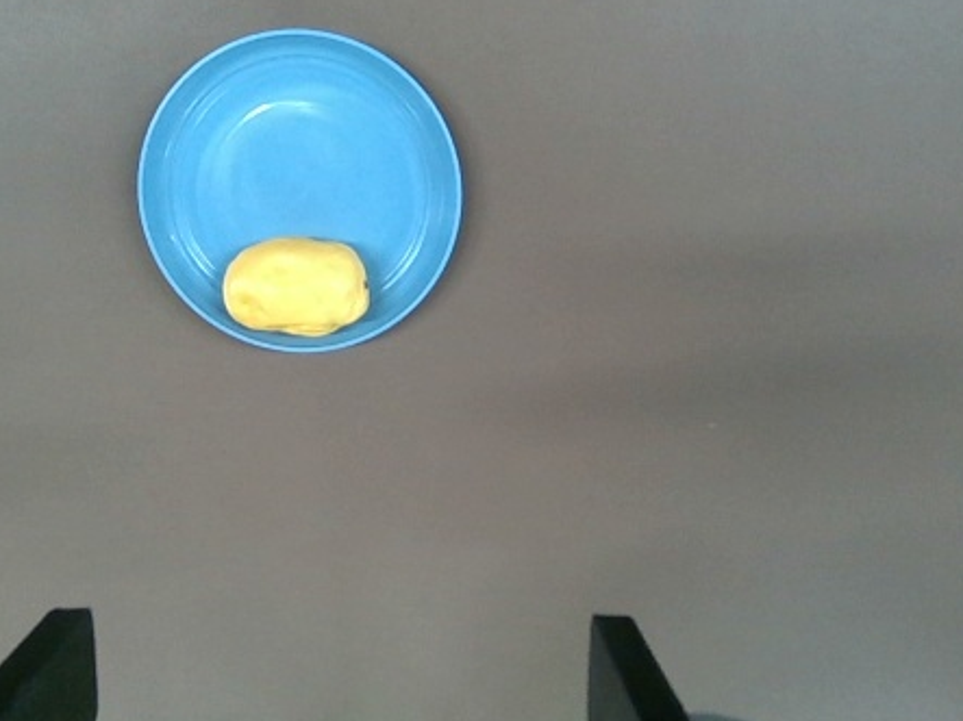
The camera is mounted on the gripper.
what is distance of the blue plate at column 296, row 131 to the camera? 526 millimeters
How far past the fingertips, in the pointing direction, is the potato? 348 millimeters
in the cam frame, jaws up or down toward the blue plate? Up
